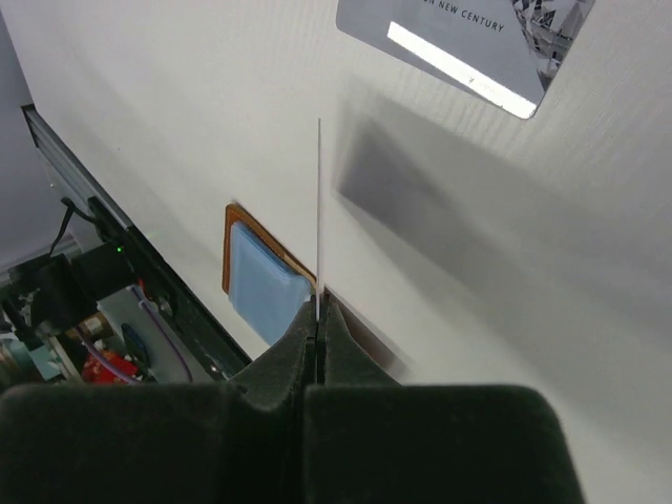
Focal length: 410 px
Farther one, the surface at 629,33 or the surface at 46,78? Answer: surface at 46,78
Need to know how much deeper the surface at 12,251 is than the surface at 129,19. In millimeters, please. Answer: 491
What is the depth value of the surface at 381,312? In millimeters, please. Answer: 229
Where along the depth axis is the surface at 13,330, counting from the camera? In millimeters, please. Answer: 457
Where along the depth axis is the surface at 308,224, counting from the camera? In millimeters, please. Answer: 239
